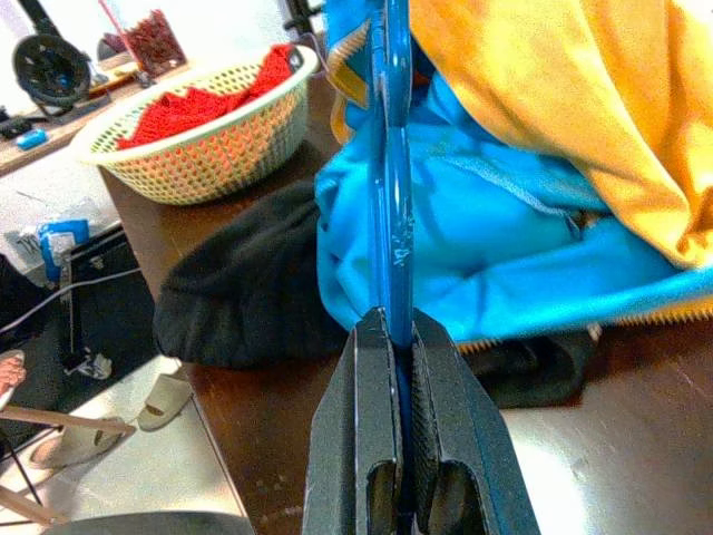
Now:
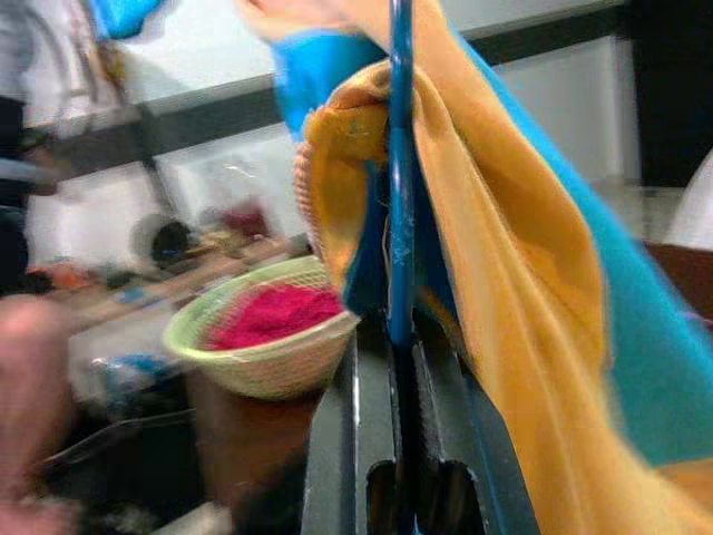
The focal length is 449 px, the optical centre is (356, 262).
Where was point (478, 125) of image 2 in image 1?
out of view
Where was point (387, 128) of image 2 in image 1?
moved
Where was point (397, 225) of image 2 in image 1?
moved
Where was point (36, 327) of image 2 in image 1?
out of view
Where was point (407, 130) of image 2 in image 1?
moved
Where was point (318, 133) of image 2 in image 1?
moved
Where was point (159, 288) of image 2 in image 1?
[67, 128]
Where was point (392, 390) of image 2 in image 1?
on the gripper
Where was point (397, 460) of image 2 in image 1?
on the gripper
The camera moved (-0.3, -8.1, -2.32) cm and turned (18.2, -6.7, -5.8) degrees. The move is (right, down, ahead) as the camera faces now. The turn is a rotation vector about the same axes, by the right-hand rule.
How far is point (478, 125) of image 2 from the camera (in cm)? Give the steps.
Match in image 1: out of view, so can't triangulate
Estimated depth ≈ 11.9 cm
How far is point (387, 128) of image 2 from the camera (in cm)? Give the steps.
Match in image 1: it moved, so can't triangulate
Estimated depth ≈ 10.3 cm
